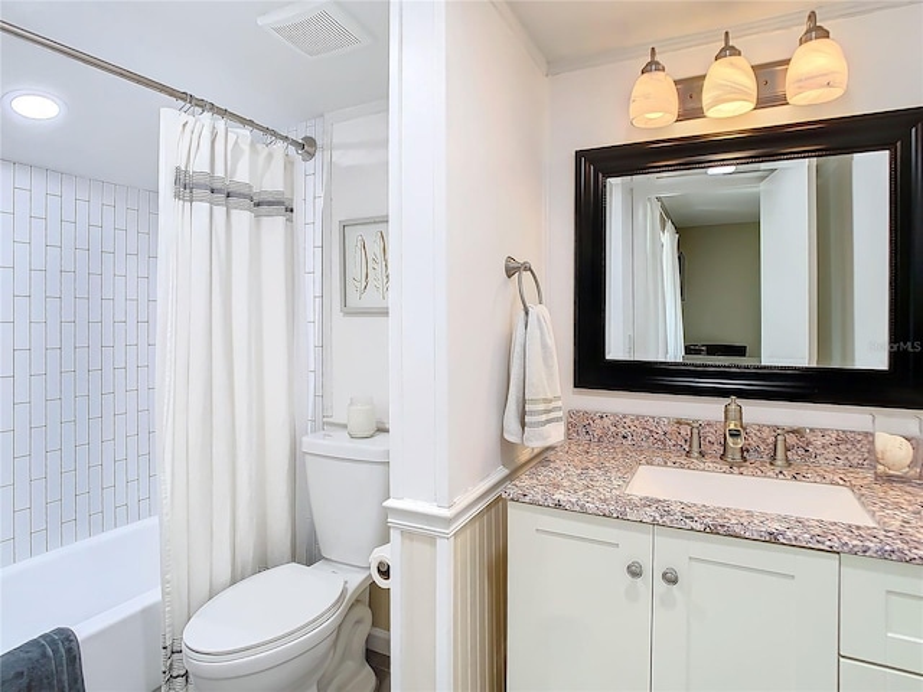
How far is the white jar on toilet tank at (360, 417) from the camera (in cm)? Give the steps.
Edge pixels: (361, 396), (361, 438)
True size ≈ 15.8 cm
Size in pixels = 438 − 396 = 42 px
Focal length ≈ 520 px
Depth = focal length × true size / size in pixels = 520 × 15.8 / 42 = 195.6 cm
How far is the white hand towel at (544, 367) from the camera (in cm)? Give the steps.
Edge pixels: (542, 304), (542, 448)
True size ≈ 40.7 cm
Size in pixels = 448 − 304 = 144 px
Depth = focal length × true size / size in pixels = 520 × 40.7 / 144 = 147.0 cm
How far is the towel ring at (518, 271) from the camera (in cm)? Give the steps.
Edge pixels: (514, 257), (538, 303)
True size ≈ 15.3 cm
Size in pixels = √((538 − 514)² + (303 − 257)²) = 52 px
Depth = focal length × true size / size in pixels = 520 × 15.3 / 52 = 153.0 cm
